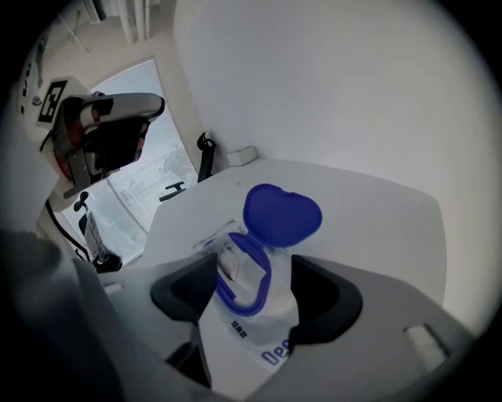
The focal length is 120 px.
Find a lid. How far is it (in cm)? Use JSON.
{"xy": [282, 214], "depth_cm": 14.1}
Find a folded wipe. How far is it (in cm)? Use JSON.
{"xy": [234, 265], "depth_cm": 12.4}
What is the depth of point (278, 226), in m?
0.138
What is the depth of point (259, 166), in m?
0.522
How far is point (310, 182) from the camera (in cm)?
30.6
